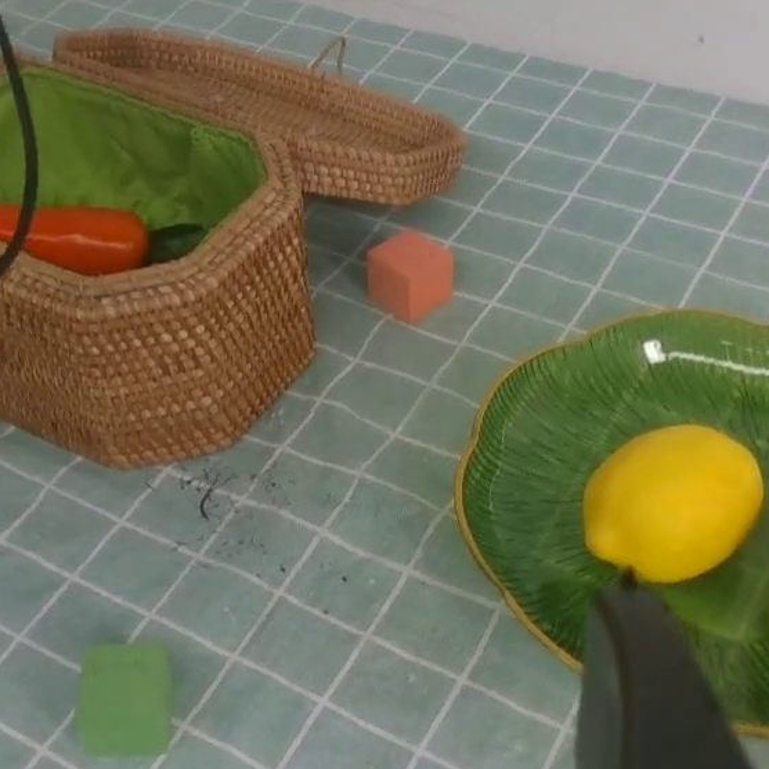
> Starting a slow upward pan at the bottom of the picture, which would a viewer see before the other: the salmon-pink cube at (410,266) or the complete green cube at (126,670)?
the complete green cube
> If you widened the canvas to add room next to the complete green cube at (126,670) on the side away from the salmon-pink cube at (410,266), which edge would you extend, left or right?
left
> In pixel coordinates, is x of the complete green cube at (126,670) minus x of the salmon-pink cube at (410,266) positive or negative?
negative
